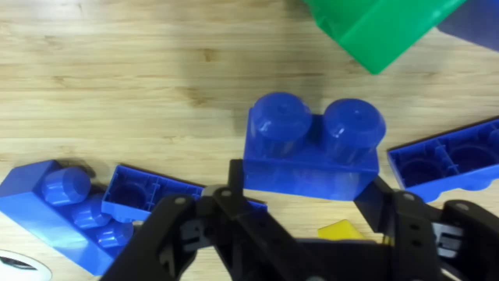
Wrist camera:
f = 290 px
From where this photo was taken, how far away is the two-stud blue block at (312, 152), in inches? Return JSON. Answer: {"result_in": 5.2}
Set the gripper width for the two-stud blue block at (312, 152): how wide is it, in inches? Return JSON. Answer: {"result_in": 1.7}
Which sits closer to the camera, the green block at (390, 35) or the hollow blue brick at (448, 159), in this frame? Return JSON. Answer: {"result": "green block"}
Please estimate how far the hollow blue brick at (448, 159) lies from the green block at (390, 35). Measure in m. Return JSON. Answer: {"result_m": 0.139}
